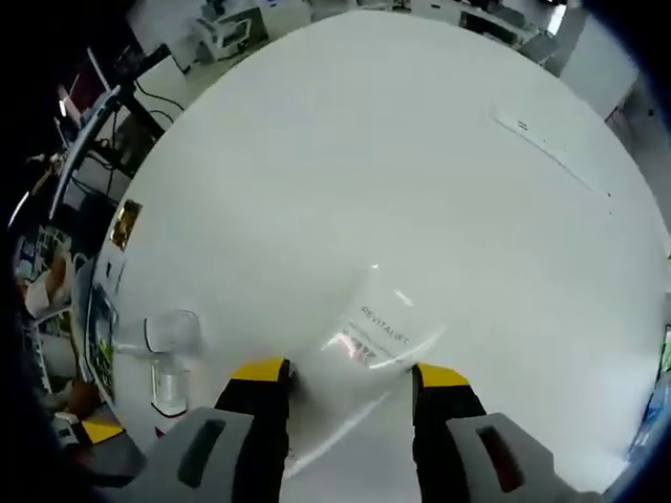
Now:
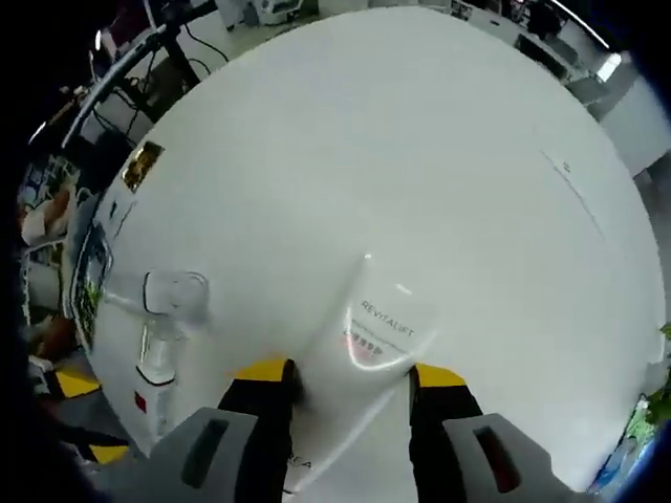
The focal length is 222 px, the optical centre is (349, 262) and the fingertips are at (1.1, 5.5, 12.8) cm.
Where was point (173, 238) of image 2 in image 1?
[165, 284]
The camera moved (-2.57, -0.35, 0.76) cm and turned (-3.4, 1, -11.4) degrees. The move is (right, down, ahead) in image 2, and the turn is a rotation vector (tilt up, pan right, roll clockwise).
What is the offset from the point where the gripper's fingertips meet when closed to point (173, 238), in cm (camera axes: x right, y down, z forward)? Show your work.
Same point in image 1: (165, 284)
Lens distortion: too large to triangulate
Estimated depth ≈ 13.8 cm
Right of the camera ≈ -14.4 cm
Down from the camera ≈ -1.9 cm
From the fingertips = (right, down, depth) - fingertips = (-14.4, -1.9, 13.8) - (1.1, 5.5, 12.8) = (-15.5, -7.4, 1.0) cm
Between the fingers? no
